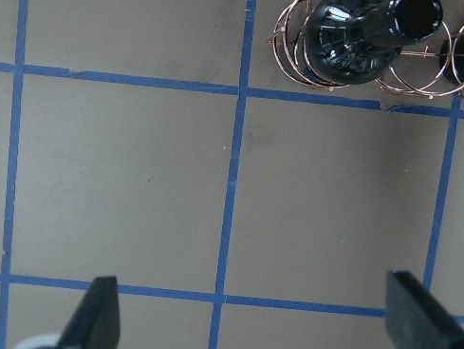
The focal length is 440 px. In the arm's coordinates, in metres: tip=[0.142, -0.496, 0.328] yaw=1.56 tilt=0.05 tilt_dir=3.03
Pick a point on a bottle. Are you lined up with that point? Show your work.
Bottle: pixel (359, 29)
Spot straight below the gripper: (227, 159)
Gap right in the picture ≈ 0.080 m
Gap up in the picture ≈ 0.110 m
Picture right, in the arm's axes = (cos(yaw), sin(yaw)) = (cos(1.56), sin(1.56)) = (0.011, 1.000)
Picture up, in the arm's axes = (-sin(yaw), cos(yaw)) = (-1.000, 0.011)
Move = gap right × picture right + gap up × picture up = 0.080 × (0.011, 1.000) + 0.110 × (-1.000, 0.011) = (-0.109, 0.081) m
Goal = tip + move = (0.142, -0.496) + (-0.109, 0.081) = (0.033, -0.415) m
Distance to move = √((-0.109)² + 0.081²) = 0.136 m
Lined up (within 0.02 m)? 0.136 ≥ 0.02, so no
